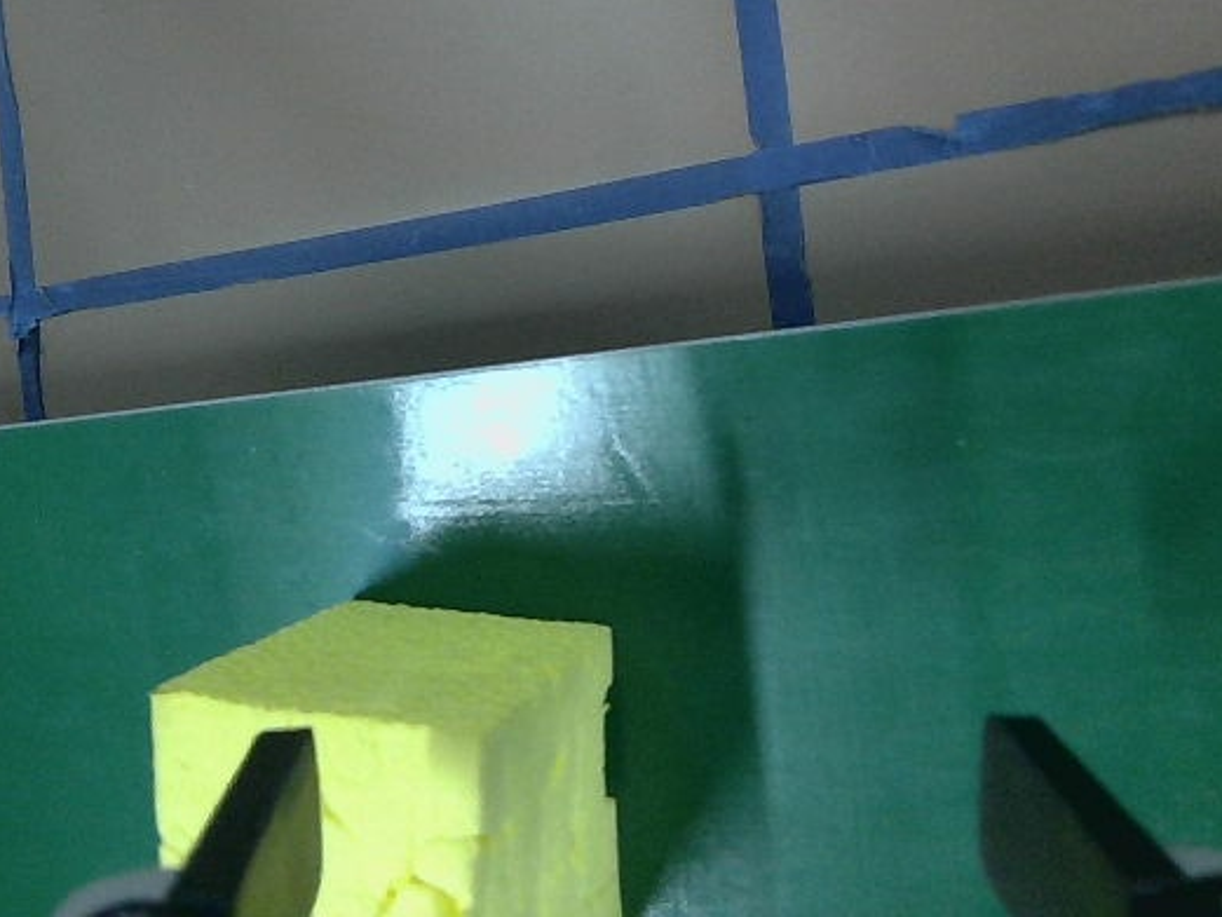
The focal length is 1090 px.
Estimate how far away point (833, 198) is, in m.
0.259
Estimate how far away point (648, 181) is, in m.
0.275
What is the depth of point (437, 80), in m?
0.296
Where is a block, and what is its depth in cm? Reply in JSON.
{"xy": [392, 765], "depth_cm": 16.6}
